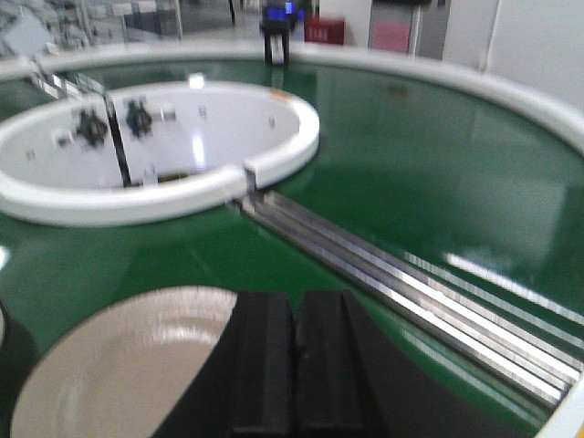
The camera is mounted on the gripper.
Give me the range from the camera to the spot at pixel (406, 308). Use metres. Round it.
0.49 m
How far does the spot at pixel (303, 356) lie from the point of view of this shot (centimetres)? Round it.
9 cm
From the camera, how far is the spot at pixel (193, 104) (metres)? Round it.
1.13 m
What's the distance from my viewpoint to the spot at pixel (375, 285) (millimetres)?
529 mm
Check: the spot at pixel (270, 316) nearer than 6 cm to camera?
No
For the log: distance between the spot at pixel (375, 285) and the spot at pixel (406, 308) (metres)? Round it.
0.05 m
